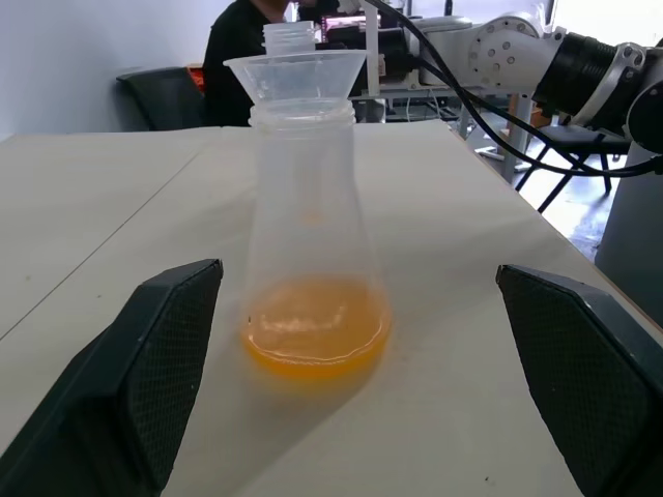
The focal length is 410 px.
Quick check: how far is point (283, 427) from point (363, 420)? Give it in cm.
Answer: roughly 3.6 cm
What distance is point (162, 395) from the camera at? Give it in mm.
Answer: roughly 67 mm
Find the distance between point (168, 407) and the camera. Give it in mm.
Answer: roughly 69 mm
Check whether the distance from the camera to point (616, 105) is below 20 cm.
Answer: no
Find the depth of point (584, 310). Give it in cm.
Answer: roughly 7.0 cm
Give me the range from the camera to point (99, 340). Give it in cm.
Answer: roughly 6.3 cm
